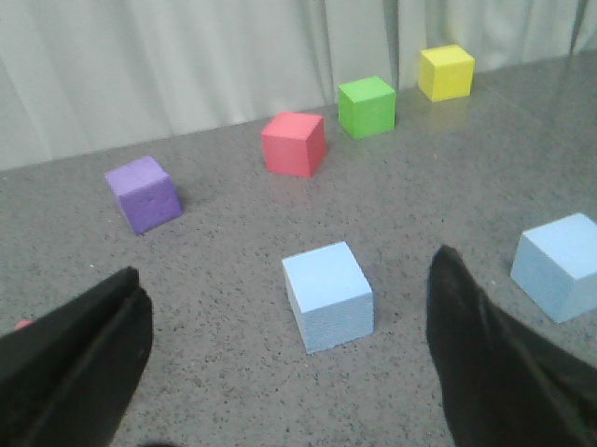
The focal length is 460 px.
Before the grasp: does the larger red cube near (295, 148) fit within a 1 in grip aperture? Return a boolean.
false
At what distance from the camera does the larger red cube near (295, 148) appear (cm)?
55.6 cm
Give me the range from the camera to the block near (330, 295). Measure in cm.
36.1 cm
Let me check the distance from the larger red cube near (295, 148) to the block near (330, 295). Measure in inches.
9.5 in
